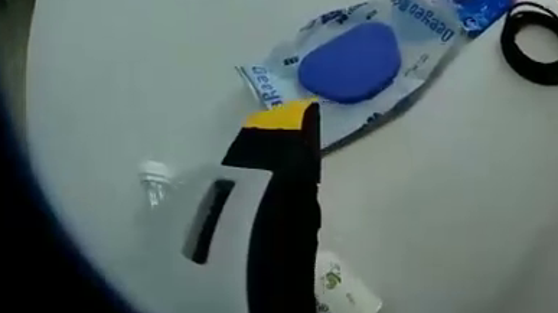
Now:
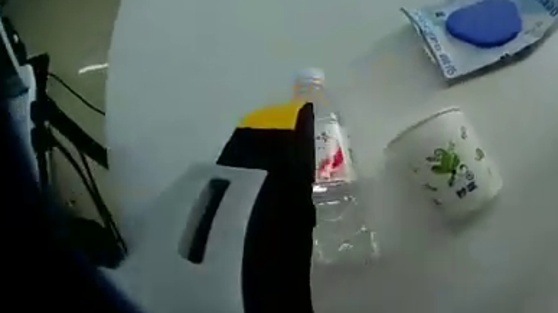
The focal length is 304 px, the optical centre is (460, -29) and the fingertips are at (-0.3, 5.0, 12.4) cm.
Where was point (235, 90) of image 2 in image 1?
[91, 177]
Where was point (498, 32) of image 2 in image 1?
[368, 78]
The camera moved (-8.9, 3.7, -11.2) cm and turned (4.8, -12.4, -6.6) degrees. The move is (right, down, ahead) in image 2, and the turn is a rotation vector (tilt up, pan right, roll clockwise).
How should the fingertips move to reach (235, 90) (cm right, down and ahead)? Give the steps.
Same point in image 1: (91, 177)
Lens distortion: too large to triangulate
Depth ~ 23.6 cm
Right of the camera ~ -23.5 cm
Down from the camera ~ 12.5 cm
Offset = (right, down, depth) - fingertips = (-23.5, 12.5, 23.6) - (-0.3, 5.0, 12.4) = (-23.2, 7.5, 11.2) cm
Would the fingertips close on that exact spot? no
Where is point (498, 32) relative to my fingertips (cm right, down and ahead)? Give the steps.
Same point in image 1: (368, 78)
Lens distortion: too large to triangulate
Depth ~ 37.4 cm
Right of the camera ~ 4.7 cm
Down from the camera ~ 7.7 cm
Offset = (right, down, depth) - fingertips = (4.7, 7.7, 37.4) - (-0.3, 5.0, 12.4) = (5.0, 2.7, 25.0) cm
Would the fingertips close on that exact spot? no
